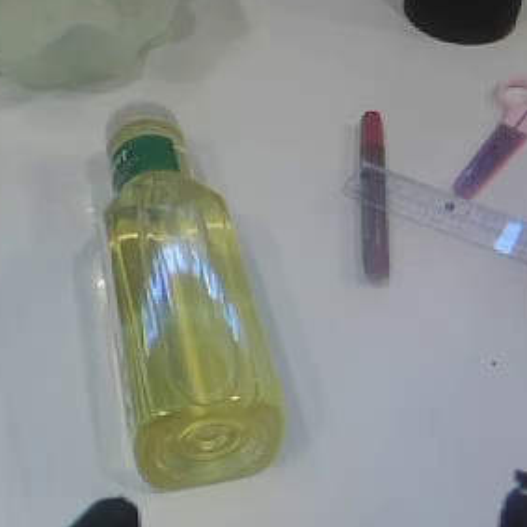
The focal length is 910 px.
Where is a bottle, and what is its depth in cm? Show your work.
Location: (202, 384)
Edges: (116, 302), (248, 283)
Apparent size = √((248 − 116)² + (302 − 283)²) = 133 px
True size ≈ 5.7 cm
Distance from the camera = focal length × true size / apparent size = 910 × 5.7 / 133 = 39.0 cm
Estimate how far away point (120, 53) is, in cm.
55.8
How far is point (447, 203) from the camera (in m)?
0.512
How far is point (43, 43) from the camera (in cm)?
57.9
